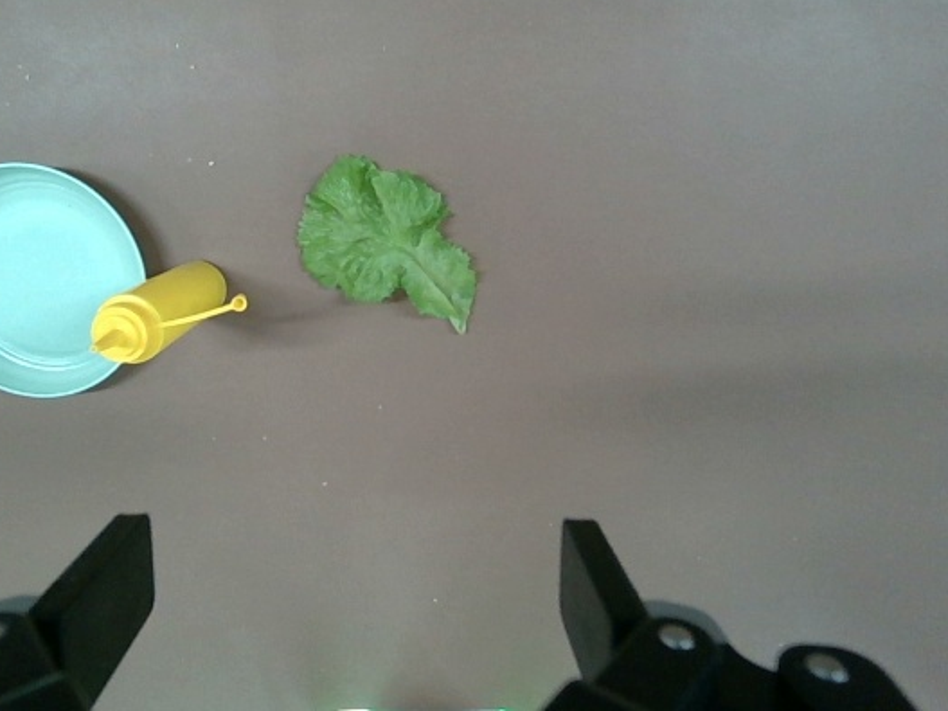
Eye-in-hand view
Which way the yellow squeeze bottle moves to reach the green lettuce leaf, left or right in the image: right.
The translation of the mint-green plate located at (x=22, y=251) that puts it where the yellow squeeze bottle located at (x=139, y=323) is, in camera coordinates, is 6.2 inches right, 2.1 inches down and 5.8 inches back.
